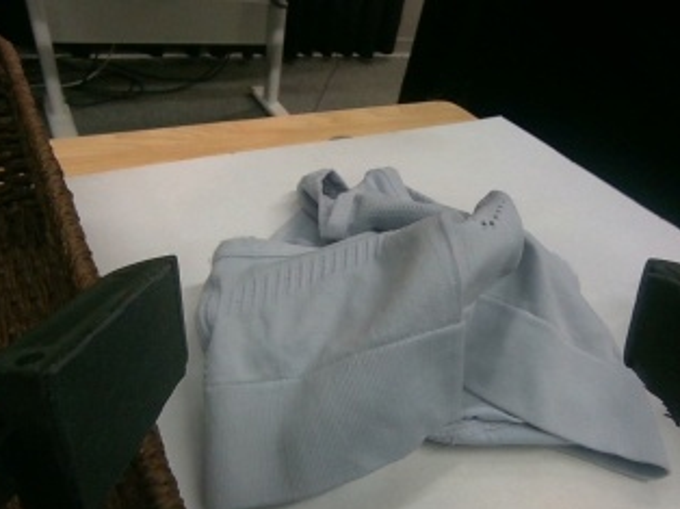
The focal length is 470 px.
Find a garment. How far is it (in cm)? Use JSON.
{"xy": [401, 325], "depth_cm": 22.1}
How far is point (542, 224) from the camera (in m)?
0.467
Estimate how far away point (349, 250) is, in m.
0.266
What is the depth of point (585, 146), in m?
1.269
